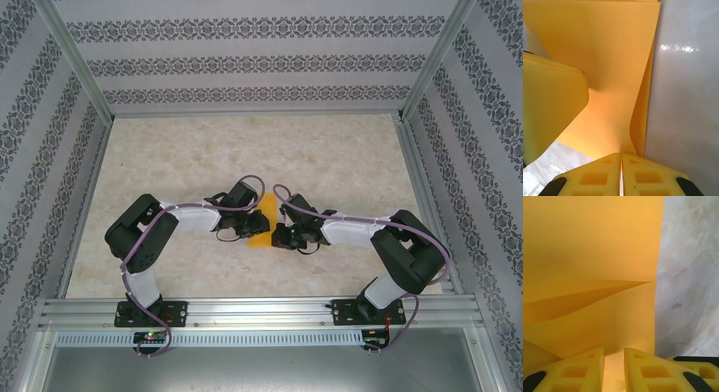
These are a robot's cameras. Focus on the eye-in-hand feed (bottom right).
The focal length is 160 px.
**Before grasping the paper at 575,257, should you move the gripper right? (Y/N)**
N.

